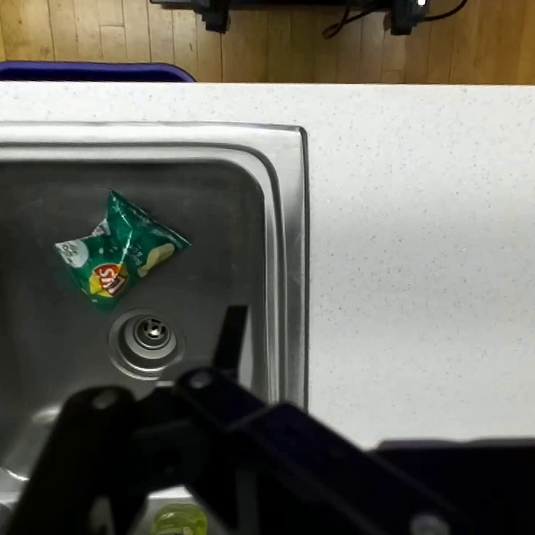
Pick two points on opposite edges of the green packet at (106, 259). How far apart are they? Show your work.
Actual size ≈ 12.5 cm
Endpoints: (79, 287), (151, 216)
Apparent size = √((151 − 79)² + (287 − 216)²) = 101 px
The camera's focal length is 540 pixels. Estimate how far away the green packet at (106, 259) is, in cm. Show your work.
Distance from the camera = focal length × actual size ÷ apparent size = 540 × 12.5 ÷ 101 = 66.8 cm
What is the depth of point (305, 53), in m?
1.368
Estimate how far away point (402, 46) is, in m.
1.368
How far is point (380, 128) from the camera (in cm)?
58.0
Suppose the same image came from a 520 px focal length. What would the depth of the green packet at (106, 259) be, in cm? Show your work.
Distance from the camera = focal length × actual size ÷ apparent size = 520 × 12.5 ÷ 101 = 64.4 cm
